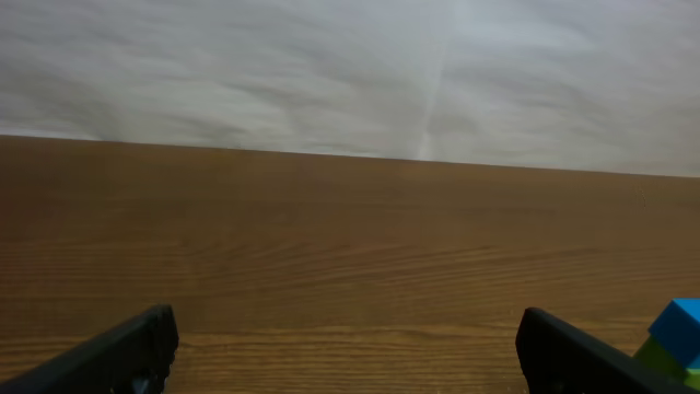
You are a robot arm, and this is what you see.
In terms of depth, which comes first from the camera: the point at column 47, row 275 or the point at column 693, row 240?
The point at column 47, row 275.

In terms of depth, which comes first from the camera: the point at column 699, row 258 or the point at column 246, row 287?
The point at column 246, row 287.

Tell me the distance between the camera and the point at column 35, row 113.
Approx. 54.7 cm.

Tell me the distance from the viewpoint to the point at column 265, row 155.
Approx. 60.0 cm.

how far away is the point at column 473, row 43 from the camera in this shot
Approx. 58.2 cm.

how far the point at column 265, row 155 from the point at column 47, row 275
Approx. 34.2 cm.

